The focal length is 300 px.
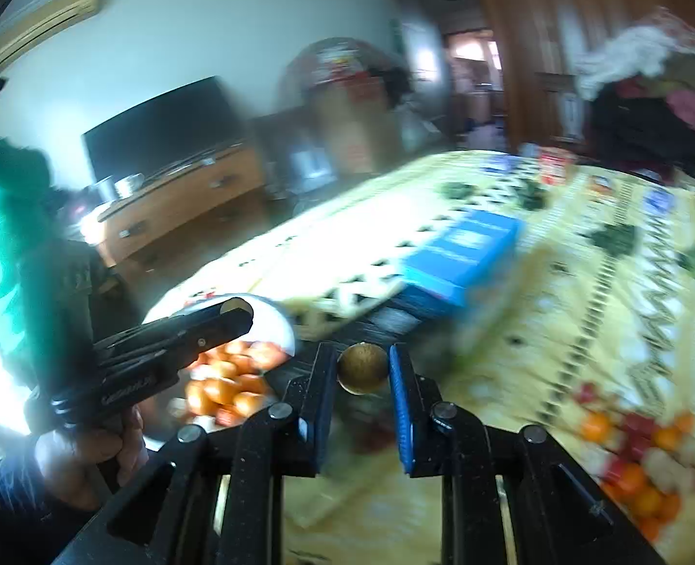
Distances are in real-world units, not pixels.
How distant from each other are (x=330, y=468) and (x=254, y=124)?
180.7 centimetres

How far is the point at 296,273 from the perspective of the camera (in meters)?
0.637

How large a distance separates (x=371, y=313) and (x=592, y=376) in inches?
11.99

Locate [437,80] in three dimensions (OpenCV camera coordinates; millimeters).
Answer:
(771, -1766, 2087)

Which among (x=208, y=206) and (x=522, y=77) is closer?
(x=208, y=206)

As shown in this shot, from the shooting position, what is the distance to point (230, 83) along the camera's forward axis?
141.6 cm

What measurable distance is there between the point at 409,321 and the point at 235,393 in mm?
227

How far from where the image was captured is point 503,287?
33.8cm

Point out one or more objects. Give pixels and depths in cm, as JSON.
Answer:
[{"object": "bowl", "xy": [276, 323], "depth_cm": 41.1}, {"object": "TV", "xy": [168, 119], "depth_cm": 119.6}]

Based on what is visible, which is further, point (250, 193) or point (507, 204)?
point (250, 193)

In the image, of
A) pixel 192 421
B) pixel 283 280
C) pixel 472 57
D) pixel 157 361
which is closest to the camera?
pixel 157 361

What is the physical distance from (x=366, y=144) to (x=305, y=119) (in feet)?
1.612

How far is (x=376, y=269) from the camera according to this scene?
0.585 meters

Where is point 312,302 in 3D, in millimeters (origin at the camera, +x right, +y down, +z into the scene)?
(-63, 36, 535)

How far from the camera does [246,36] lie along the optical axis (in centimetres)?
136.4

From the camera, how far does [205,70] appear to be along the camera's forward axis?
51.24 inches

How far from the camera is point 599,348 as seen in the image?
0.975 feet

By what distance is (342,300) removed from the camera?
521 mm
